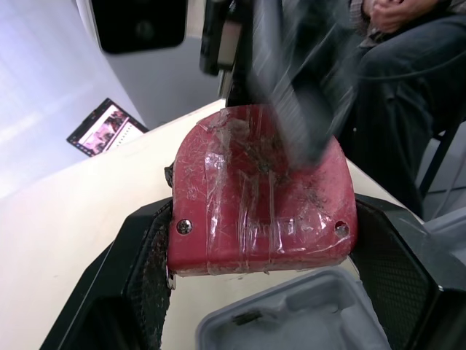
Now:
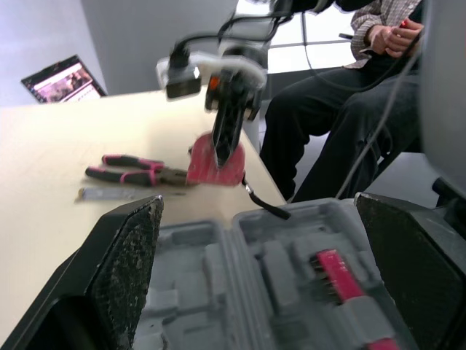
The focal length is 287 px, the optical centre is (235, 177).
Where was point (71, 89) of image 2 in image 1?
[112, 132]
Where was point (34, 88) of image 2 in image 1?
[79, 143]
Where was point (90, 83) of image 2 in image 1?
[128, 121]
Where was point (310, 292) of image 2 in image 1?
out of view
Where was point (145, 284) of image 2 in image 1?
on the gripper
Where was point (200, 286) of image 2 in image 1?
out of view
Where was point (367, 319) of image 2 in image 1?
out of view
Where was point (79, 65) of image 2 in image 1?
[112, 107]
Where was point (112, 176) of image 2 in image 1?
hidden
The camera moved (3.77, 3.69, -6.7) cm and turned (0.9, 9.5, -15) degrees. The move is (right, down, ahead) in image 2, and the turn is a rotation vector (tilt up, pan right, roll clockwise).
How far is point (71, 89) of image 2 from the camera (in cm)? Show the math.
Match in image 1: (112, 132)
Lens distortion: small
Without the rotation = (112, 132) rotated by (-0.9, -9.5, 15) degrees = (69, 94)
Disparity in y = 94 - 89 = 5 px, too small to triangulate
Depth by eye ≈ 86.9 cm
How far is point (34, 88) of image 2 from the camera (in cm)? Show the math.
Match in image 1: (79, 143)
Lens distortion: small
Without the rotation = (79, 143) rotated by (-0.9, -9.5, 15) degrees = (28, 94)
Disparity in x = 28 - 34 = -6 px, too small to triangulate
Depth by eye ≈ 76.9 cm
